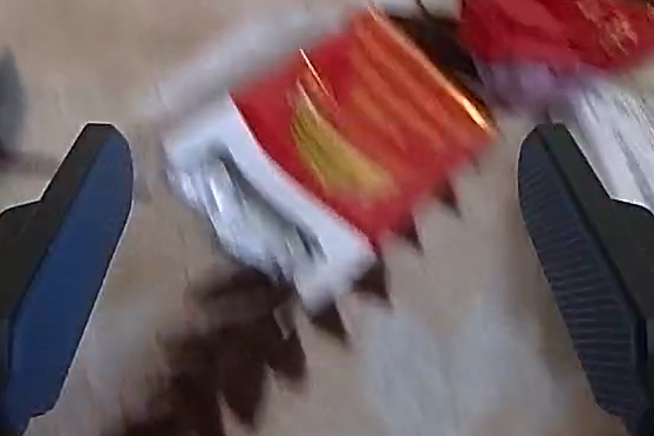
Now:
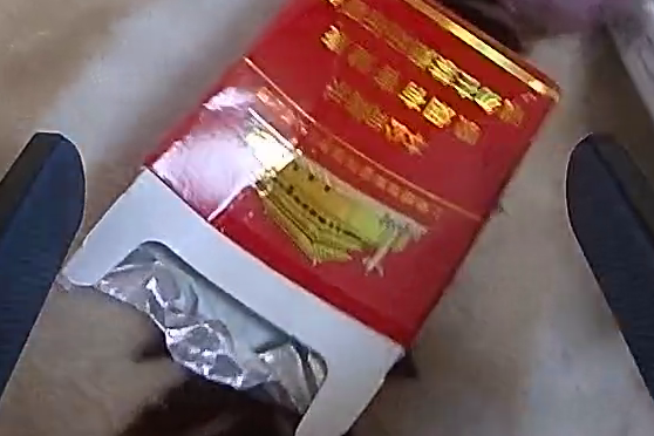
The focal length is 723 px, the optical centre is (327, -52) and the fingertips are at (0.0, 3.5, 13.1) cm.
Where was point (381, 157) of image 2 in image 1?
[378, 142]
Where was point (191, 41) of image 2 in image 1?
[272, 50]
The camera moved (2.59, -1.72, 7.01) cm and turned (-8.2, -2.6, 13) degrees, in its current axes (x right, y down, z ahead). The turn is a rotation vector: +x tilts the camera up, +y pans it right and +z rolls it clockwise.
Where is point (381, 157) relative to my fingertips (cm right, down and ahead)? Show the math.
Match in image 1: (378, 142)
Lens distortion: small
Corrected for the turn = (378, 142) rotated by (8.2, 2.6, -13) degrees = (439, 16)
Disparity in y = 16 - 157 = -141 px
Pixels from centre = 16 - (-52) = 68 px
Depth = (focal length * move down - pixels from centre * move ahead) / disparity = (723 * (-1.72) - 68 * 7.01) / (-141) = (-1243.56 - 476.68) / (-141) = -1720.24 / (-141) = 12.2 cm
Right of the camera = (x - centre x) * depth / focal length = (381 - 327) * 12.2 / 723 = 0.9 cm
Down from the camera = (y - centre y) * depth / focal length = (157 - (-52)) * 12.2 / 723 = 3.5 cm
From the fingertips = (right, down, depth) - fingertips = (0.9, 3.5, 12.2) - (0.0, 3.5, 13.1) = (0.9, 0.0, -0.9) cm
Between the fingers? yes
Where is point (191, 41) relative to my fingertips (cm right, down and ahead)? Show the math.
Match in image 1: (272, 50)
Lens distortion: small
Corrected for the turn = (272, 50) rotated by (8.2, 2.6, -13) degrees = (318, -47)
Disparity in x = 318 - 191 = 127 px
Pixels from centre = 318 - 327 = -9 px
Depth = (focal length * move right - pixels from centre * move ahead) / disparity = (723 * 2.59 - (-9) * 7.01) / 127 = (1872.57 - (-63.09)) / 127 = 1935.66 / 127 = 15.2 cm
Right of the camera = (x - centre x) * depth / focal length = (191 - 327) * 15.2 / 723 = -2.9 cm
Down from the camera = (y - centre y) * depth / focal length = (41 - (-52)) * 15.2 / 723 = 2.0 cm
From the fingertips = (right, down, depth) - fingertips = (-2.9, 2.0, 15.2) - (0.0, 3.5, 13.1) = (-2.9, -1.5, 2.1) cm
Between the fingers? no
